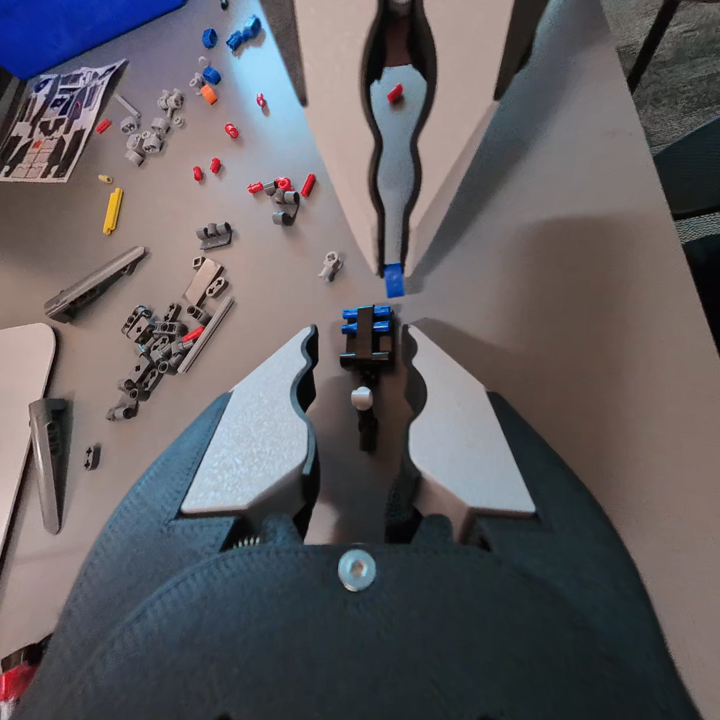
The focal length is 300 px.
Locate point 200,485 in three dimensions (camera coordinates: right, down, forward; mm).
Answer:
(-35, 27, 66)

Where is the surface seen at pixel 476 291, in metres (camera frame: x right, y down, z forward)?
(0.058, -0.034, 0.149)

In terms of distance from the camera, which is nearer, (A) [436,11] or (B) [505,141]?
(A) [436,11]

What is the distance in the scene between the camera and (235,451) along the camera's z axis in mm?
74

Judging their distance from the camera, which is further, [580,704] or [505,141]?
[505,141]

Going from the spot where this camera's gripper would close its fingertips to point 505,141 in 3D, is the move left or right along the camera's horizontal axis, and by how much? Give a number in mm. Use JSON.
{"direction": "right", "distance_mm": 79}

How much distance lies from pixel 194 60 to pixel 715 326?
1.519 feet

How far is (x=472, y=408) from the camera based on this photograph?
8.7 centimetres

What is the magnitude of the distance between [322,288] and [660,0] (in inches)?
65.76

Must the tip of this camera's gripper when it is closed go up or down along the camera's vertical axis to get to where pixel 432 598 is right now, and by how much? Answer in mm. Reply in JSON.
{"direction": "down", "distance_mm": 52}

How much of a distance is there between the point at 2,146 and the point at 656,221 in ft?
2.026

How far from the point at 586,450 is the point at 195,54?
0.435m

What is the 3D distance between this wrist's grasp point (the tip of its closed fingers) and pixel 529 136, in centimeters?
13.8

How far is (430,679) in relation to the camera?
3.9 centimetres

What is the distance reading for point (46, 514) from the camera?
18.8 cm

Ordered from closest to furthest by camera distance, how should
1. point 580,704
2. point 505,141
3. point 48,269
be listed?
1. point 580,704
2. point 505,141
3. point 48,269

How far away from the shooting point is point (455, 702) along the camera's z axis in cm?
3.7

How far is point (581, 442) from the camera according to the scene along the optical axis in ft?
0.397

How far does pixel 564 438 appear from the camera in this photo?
0.404ft

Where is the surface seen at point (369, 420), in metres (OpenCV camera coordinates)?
(0.004, 0.028, 0.140)

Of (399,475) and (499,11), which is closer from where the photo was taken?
(499,11)

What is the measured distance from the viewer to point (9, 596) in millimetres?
186

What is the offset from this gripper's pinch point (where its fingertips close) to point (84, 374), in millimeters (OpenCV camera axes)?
(-198, 26, 65)

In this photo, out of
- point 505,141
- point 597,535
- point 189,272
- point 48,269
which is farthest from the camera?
point 48,269

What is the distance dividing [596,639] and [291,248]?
199 mm

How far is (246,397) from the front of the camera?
90 millimetres

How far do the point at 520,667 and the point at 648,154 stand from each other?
204mm
